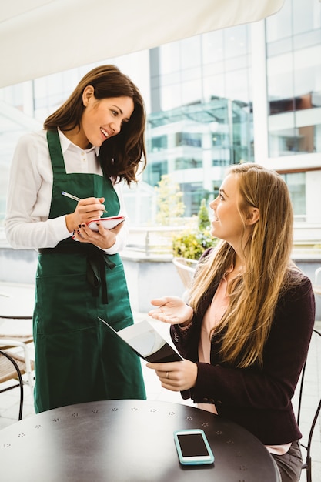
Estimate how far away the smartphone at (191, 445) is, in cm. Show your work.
Opposite edges: (175, 447), (210, 447)
Actual size across the view ≈ 7.4 cm
Size in pixels = 210 − 175 = 35 px
Focal length ≈ 380 px
Distance = focal length × actual size / size in pixels = 380 × 7.4 / 35 = 80.3 cm
